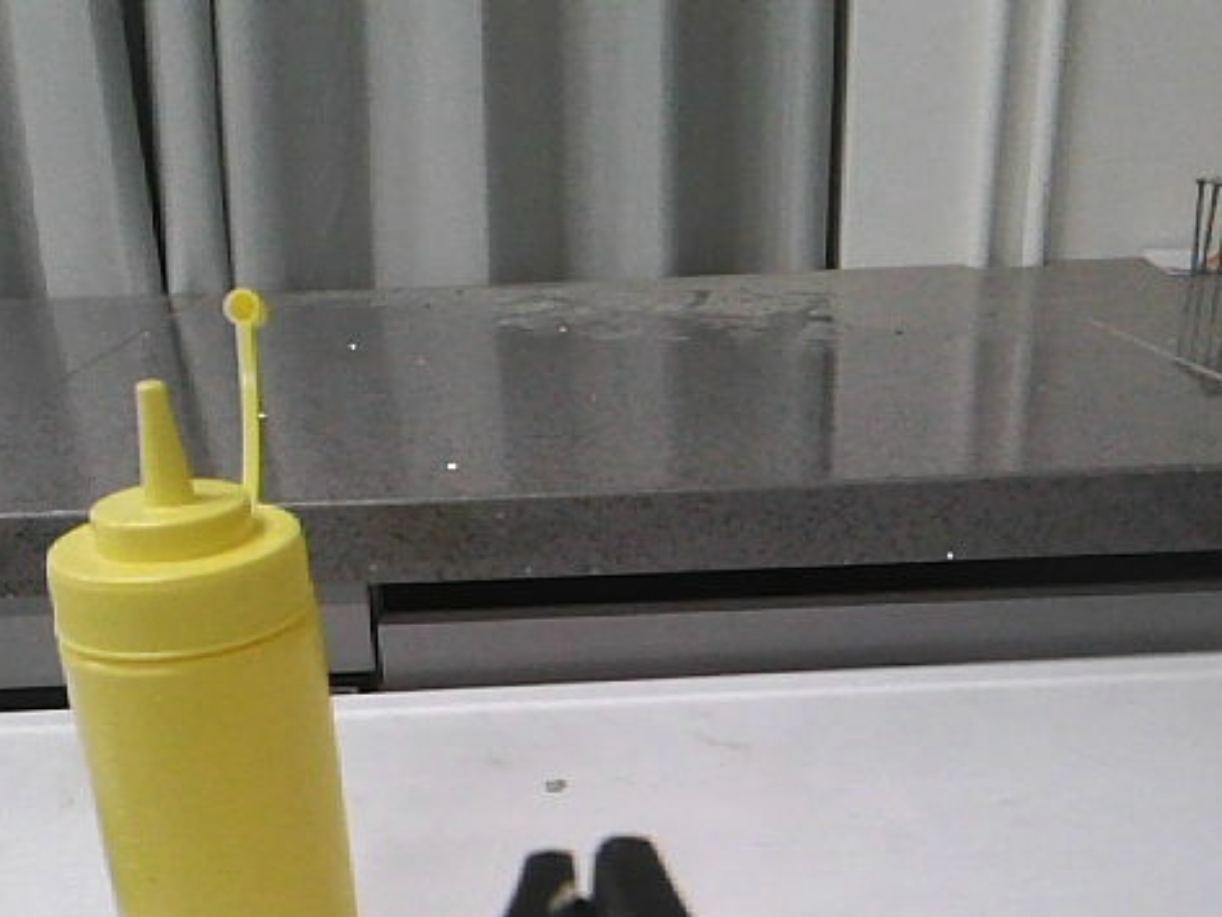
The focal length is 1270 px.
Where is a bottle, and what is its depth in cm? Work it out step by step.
Position in the image: (185, 589)
Edge pixels: (80, 738), (327, 694)
Apparent size = sqrt((327 - 80)**2 + (738 - 694)**2) = 251 px
Actual size ~ 6.0 cm
Distance = focal length * actual size / apparent size = 1270 * 6.0 / 251 = 30.4 cm
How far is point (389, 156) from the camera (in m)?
1.142
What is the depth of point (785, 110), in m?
1.099
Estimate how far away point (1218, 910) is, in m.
0.428
